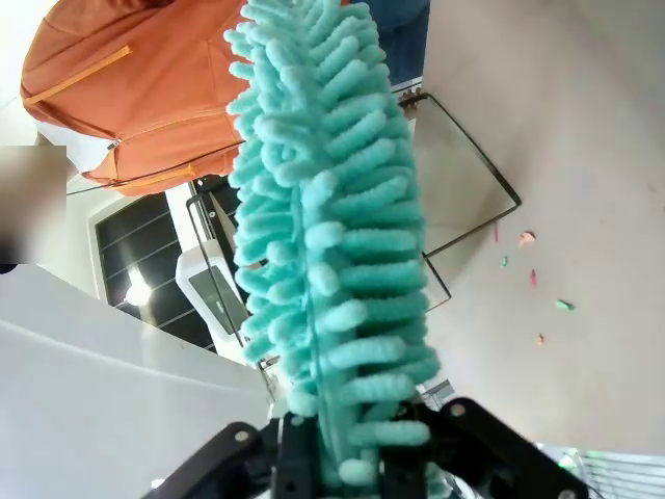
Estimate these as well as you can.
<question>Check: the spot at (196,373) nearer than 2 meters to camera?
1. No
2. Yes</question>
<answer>1.</answer>
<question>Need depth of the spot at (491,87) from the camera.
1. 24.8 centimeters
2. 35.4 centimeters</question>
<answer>2.</answer>
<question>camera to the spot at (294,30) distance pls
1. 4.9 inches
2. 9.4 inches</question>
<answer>1.</answer>
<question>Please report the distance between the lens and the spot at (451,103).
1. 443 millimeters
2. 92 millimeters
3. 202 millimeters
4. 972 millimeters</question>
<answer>1.</answer>
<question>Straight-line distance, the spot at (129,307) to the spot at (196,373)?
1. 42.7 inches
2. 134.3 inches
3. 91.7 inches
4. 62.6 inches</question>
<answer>3.</answer>
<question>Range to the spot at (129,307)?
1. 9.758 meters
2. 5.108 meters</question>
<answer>2.</answer>
